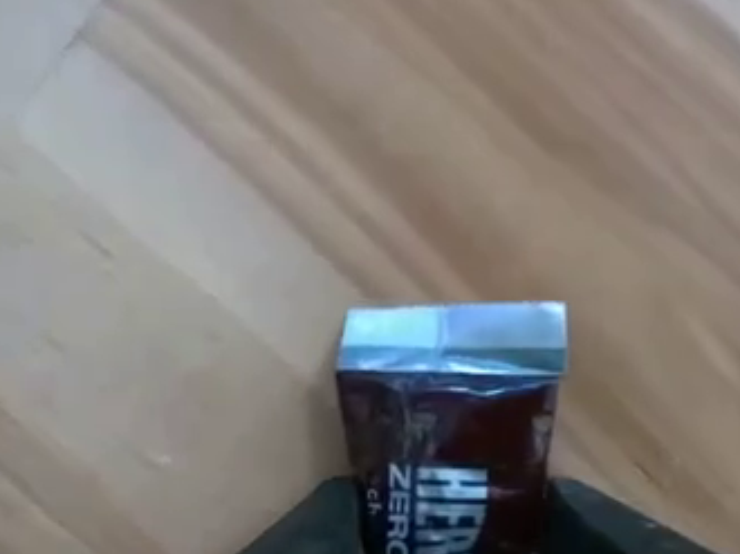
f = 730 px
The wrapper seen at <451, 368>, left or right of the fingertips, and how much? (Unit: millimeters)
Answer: 3 millimetres to the left
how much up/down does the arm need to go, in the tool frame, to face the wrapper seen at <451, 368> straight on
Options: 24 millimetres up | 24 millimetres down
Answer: 24 millimetres up
